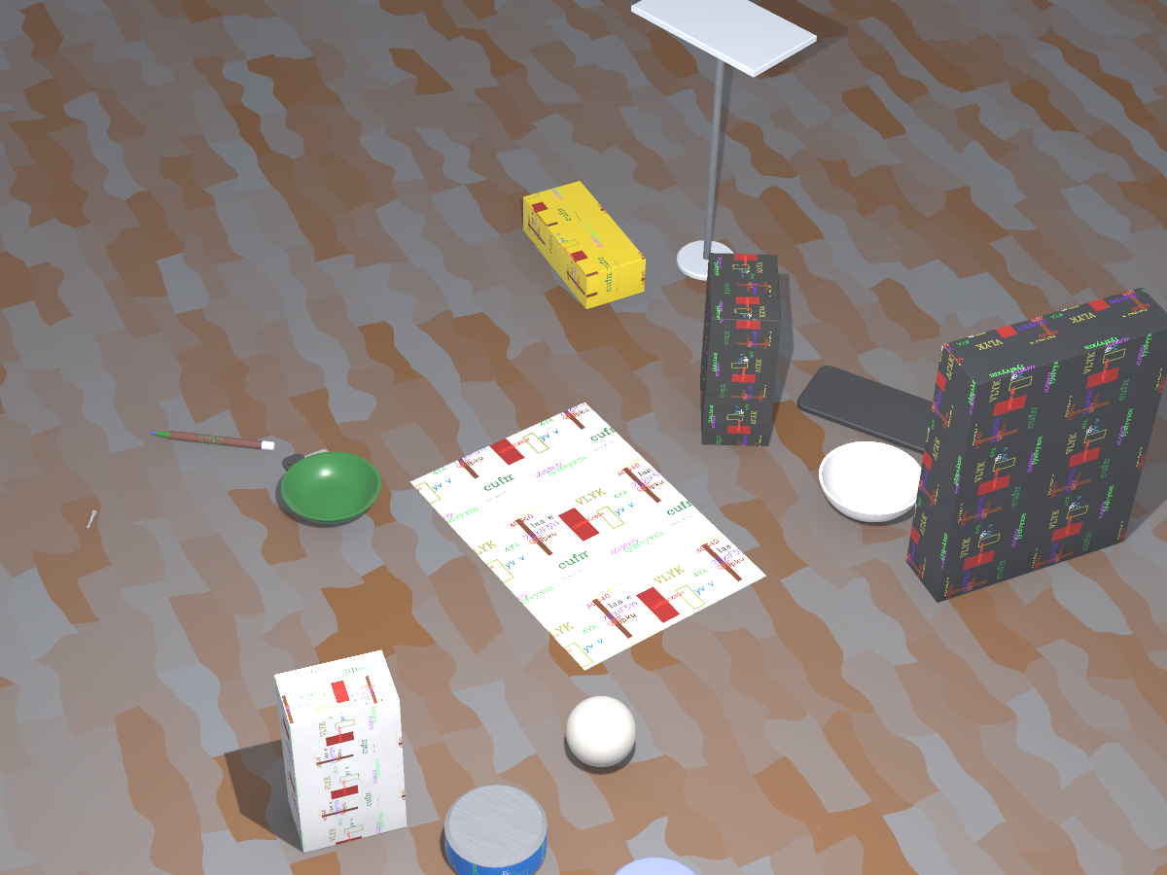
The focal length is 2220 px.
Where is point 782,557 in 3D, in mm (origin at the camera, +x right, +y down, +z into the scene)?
(189, 114, 2116)

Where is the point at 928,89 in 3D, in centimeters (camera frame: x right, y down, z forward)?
(41.9, -42.3, 270.5)

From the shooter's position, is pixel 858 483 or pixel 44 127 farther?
pixel 44 127

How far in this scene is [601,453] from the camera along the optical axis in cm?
221.7

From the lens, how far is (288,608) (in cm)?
205.6

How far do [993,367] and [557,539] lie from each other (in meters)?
0.463

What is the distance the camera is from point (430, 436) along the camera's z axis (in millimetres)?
2232

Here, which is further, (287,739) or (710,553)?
(710,553)

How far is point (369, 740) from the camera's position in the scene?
5.852ft

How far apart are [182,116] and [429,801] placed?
107.1 centimetres

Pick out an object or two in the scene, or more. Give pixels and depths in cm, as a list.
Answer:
- bowl (331, 487): 216.9 cm

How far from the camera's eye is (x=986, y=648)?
6.674ft

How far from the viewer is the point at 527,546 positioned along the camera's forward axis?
6.954 ft

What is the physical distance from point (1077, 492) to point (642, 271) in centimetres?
56.3

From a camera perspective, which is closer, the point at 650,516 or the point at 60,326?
the point at 650,516

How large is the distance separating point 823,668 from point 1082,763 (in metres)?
0.243

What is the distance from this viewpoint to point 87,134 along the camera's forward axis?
2605 millimetres

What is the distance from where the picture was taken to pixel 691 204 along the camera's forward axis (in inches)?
99.43
